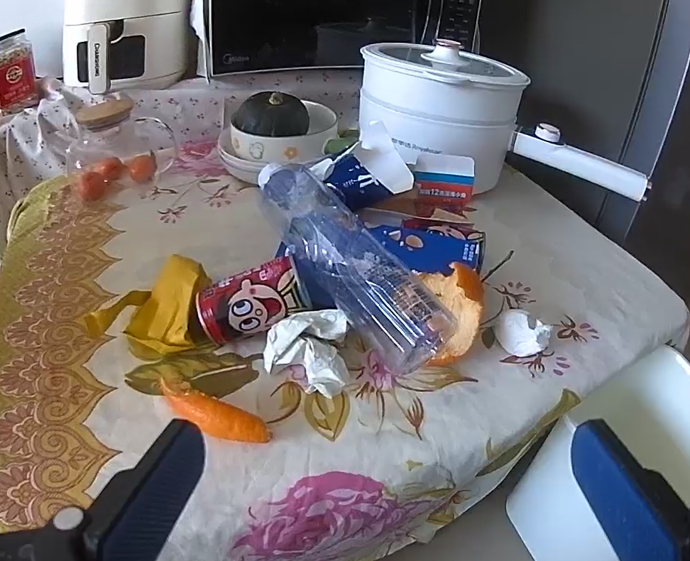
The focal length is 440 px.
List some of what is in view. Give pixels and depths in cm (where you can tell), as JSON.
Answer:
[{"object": "flowered tablecloth", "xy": [333, 493], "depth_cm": 26.7}, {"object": "clear plastic bottle", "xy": [355, 273]}, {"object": "glass jar", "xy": [113, 145]}, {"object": "yellow wrapper", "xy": [167, 298], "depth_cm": 35.2}, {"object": "air fryer", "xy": [124, 11], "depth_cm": 54.1}, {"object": "dark squash", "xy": [270, 124], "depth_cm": 53.2}]

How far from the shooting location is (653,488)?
0.220ft

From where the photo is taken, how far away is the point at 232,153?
561 millimetres

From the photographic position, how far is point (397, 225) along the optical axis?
42.4 cm

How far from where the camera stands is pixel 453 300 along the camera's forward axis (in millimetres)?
327

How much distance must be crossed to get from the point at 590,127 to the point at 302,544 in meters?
0.76

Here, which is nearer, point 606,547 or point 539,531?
point 606,547

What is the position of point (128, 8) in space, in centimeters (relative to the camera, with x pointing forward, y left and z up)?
(54.2, 36.0, 43.8)

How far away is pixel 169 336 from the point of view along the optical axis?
33.8 centimetres

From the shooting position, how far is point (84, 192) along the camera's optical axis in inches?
20.79

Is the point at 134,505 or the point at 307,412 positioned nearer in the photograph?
the point at 134,505

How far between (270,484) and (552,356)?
0.27 m

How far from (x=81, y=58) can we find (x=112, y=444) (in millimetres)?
634

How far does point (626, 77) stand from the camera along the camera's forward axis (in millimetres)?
543

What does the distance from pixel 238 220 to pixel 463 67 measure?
0.35 meters

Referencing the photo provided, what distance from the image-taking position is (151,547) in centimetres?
7.7

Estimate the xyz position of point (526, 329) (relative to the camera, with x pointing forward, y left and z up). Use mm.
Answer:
(342, -151, -40)
